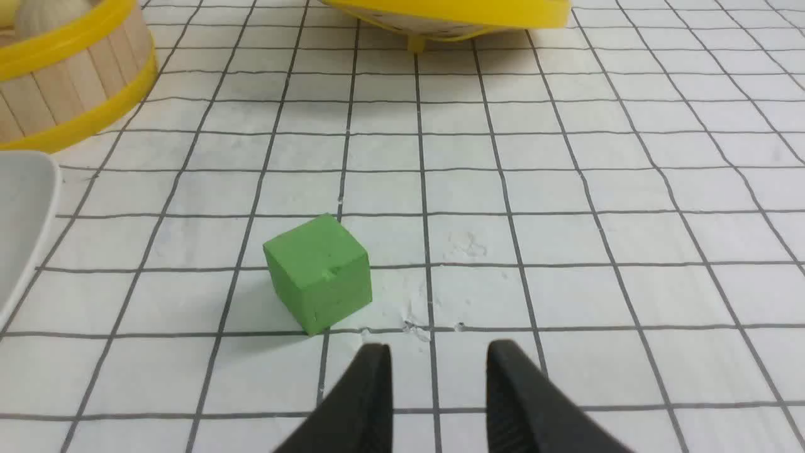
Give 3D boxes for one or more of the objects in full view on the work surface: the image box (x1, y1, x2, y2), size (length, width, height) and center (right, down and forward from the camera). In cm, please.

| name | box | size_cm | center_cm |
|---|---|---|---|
| green cube | [264, 215, 372, 335] | [3.7, 3.4, 3.7] | [-3.9, 2.5, 26.5] |

